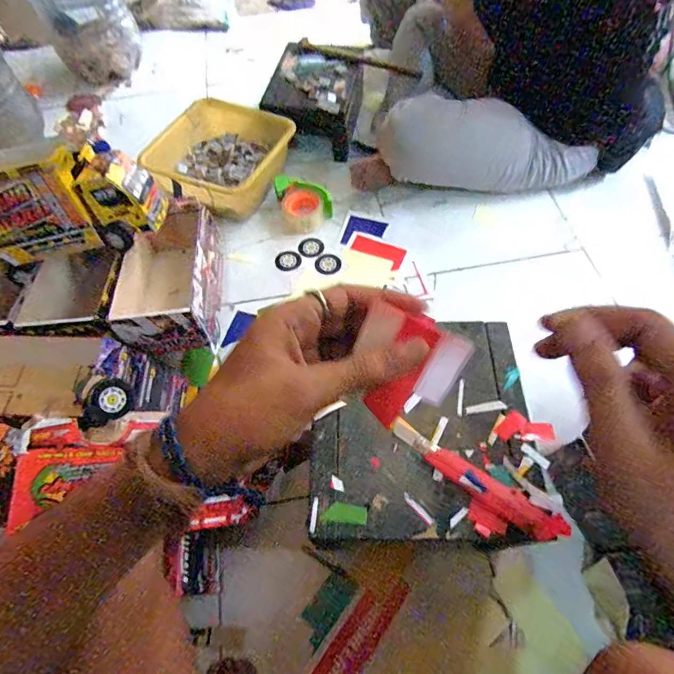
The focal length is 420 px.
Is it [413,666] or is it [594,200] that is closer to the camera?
[413,666]

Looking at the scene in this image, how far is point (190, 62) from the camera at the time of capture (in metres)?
1.208

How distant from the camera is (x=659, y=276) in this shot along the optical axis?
0.806m

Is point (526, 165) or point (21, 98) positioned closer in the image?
point (526, 165)

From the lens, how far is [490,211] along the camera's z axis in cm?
93.9

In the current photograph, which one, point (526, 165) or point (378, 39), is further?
point (378, 39)

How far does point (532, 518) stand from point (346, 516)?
0.202 metres

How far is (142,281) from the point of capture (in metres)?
0.760

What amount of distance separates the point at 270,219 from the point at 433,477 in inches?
26.98

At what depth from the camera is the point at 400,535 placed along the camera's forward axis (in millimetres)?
458

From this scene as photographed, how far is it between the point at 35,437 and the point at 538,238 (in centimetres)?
93.9

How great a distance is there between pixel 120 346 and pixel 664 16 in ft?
3.383

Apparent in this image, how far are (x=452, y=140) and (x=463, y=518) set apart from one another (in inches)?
28.53

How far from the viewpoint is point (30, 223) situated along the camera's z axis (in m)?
0.616

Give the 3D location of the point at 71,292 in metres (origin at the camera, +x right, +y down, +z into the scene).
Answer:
(-0.440, -0.074, 0.688)

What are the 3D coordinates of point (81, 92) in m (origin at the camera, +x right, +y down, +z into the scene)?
(-0.704, -0.675, 1.148)

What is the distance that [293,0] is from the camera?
1477mm

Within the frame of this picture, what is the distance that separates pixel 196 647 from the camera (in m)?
0.564

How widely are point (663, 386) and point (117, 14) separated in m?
1.488

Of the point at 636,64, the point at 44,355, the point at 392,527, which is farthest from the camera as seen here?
the point at 636,64

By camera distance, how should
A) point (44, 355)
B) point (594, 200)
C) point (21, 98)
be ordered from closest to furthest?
point (44, 355) < point (594, 200) < point (21, 98)

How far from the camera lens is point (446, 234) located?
928 millimetres

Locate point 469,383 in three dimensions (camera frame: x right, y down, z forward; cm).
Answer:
(16.9, 6.0, 53.3)
